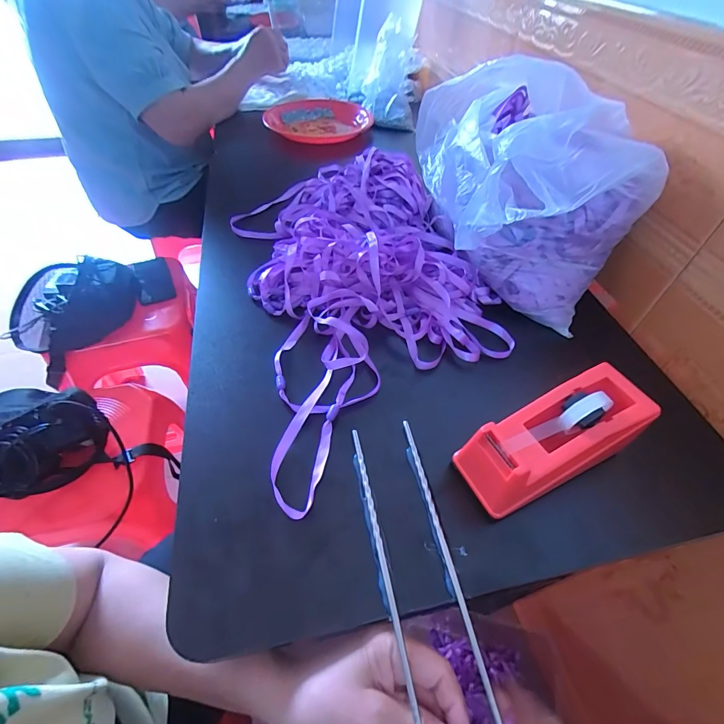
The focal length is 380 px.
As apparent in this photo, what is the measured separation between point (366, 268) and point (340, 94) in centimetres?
82.5

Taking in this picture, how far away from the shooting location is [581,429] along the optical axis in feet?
0.975

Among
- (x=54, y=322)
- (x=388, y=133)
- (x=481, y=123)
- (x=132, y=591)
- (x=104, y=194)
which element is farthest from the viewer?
(x=104, y=194)

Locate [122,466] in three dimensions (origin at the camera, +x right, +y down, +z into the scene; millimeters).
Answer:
(-388, 170, 621)

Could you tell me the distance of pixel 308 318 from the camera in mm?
445

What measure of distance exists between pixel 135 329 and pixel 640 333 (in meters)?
0.915

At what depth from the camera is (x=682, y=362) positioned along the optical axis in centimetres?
42.7

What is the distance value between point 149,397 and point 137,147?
1.947ft

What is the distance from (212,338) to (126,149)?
2.522 ft

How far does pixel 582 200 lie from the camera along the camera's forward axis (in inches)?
14.67

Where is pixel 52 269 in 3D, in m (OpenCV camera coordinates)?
(-0.733, -0.218, 0.905)

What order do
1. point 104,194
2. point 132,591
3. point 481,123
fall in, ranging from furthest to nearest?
1. point 104,194
2. point 481,123
3. point 132,591

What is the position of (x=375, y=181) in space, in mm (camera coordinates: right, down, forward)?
(20, -271, 573)

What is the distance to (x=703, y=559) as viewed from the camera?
1.420 feet

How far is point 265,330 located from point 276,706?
0.329 m

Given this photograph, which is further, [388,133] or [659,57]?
[388,133]

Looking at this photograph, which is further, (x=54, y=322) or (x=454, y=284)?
(x=54, y=322)

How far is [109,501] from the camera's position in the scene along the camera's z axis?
59.6cm

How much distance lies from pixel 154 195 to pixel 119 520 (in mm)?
824

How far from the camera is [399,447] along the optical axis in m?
0.346

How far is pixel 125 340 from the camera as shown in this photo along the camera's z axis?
821mm

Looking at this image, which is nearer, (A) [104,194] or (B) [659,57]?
(B) [659,57]

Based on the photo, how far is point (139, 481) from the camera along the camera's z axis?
62.5 centimetres
